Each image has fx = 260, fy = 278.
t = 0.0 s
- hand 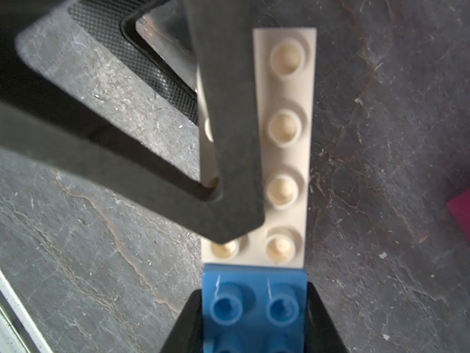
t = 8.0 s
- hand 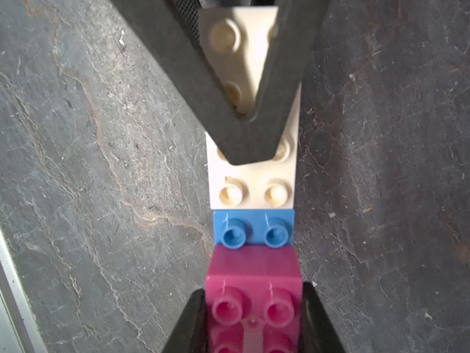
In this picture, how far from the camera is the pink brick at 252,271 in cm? 8 cm.
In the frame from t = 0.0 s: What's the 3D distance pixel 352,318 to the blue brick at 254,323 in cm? 12 cm.
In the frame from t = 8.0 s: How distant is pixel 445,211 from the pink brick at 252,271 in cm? 17 cm.
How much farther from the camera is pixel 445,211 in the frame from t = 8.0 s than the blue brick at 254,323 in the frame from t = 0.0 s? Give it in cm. 10 cm.
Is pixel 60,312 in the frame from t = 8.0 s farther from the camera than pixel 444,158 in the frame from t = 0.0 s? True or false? True.
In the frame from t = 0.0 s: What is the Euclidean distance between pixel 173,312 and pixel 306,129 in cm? 16 cm.
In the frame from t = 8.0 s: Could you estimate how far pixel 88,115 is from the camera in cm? 17 cm.
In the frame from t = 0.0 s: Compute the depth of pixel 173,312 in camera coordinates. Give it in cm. 18 cm.
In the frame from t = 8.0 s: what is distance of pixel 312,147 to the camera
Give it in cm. 17 cm.
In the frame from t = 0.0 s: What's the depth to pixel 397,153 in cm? 14 cm.
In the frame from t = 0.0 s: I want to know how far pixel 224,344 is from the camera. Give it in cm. 7 cm.
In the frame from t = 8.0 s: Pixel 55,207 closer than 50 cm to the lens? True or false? True.
